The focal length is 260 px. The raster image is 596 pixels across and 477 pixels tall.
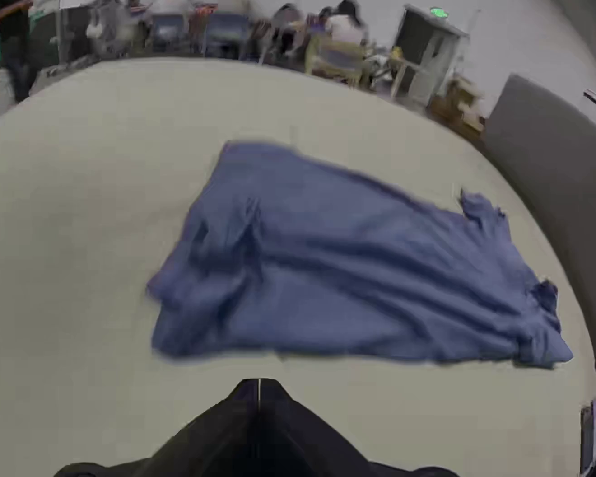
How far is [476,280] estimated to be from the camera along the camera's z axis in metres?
0.317

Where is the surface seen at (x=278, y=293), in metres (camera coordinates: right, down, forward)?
(-0.017, 0.049, 0.226)

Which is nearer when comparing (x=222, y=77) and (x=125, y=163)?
(x=125, y=163)

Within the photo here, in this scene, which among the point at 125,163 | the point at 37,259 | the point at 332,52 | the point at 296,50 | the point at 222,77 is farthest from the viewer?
the point at 296,50

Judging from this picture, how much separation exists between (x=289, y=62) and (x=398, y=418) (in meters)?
4.613

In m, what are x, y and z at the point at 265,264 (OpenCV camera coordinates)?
(-0.031, 0.024, 0.245)

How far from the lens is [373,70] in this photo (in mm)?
3041

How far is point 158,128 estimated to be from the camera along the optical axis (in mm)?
380

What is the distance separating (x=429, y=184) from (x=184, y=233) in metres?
0.487

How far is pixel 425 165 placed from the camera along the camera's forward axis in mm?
579

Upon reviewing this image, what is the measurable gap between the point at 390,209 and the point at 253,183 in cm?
19.6

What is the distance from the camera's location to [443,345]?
237 millimetres

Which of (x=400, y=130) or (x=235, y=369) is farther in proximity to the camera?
(x=400, y=130)

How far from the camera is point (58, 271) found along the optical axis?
0.553 ft

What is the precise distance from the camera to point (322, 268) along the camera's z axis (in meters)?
0.259

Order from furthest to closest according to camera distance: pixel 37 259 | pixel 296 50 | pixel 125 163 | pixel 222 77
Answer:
pixel 296 50, pixel 222 77, pixel 125 163, pixel 37 259

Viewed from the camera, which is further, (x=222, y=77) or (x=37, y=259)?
(x=222, y=77)

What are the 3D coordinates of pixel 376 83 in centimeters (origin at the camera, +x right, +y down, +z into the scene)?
(121.5, -230.6, 333.4)

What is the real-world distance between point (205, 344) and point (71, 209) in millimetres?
230

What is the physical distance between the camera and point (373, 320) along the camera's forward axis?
0.235 meters

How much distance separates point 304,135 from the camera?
48.0 cm

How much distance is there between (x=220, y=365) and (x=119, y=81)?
85.4 centimetres

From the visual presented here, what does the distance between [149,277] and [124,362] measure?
0.079 meters
